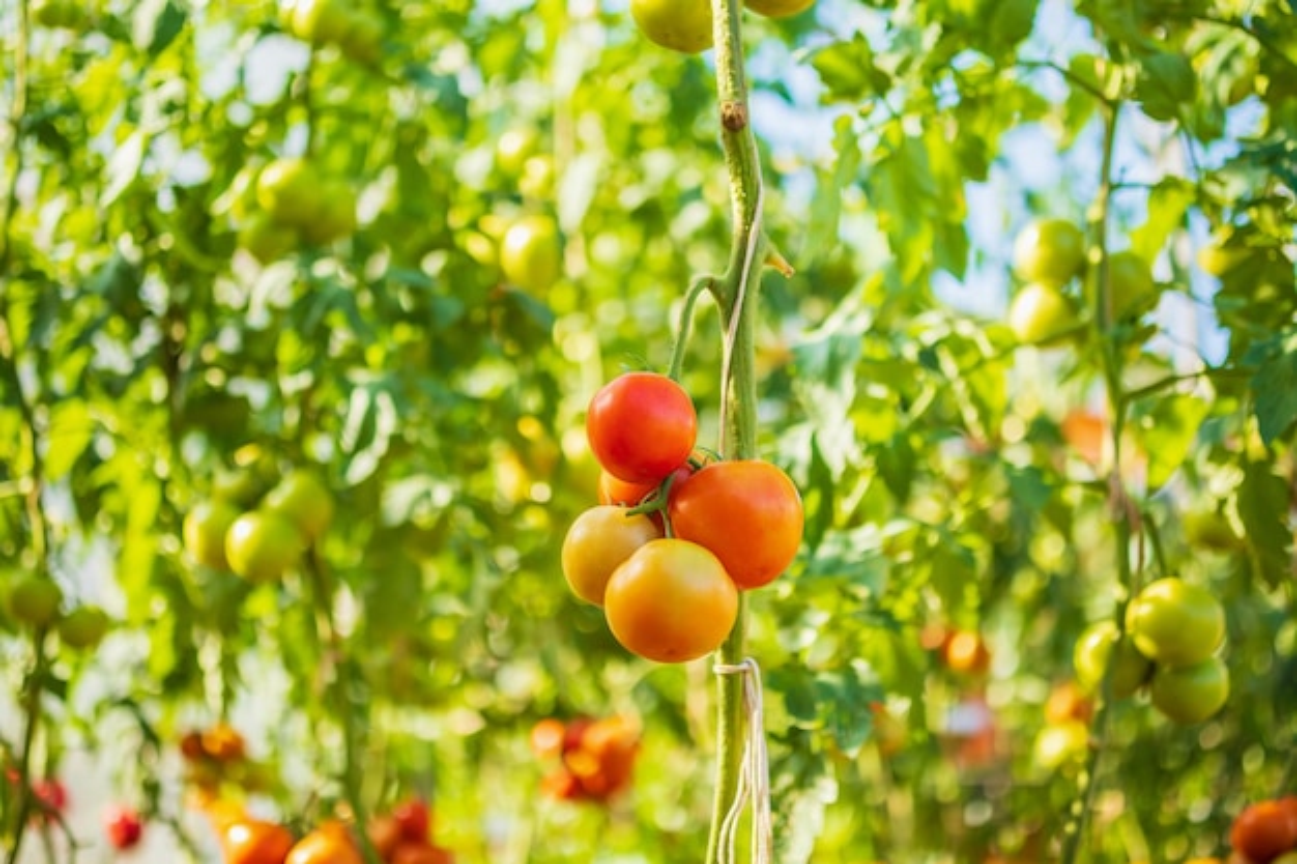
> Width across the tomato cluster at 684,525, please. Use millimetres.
about 117 millimetres
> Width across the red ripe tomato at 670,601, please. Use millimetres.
about 63 millimetres
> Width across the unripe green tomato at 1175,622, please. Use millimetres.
about 65 millimetres
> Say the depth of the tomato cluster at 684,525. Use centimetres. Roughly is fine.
about 103 centimetres
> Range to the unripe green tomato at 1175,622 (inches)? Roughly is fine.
about 55 inches
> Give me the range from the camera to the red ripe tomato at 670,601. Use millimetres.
about 1000 millimetres
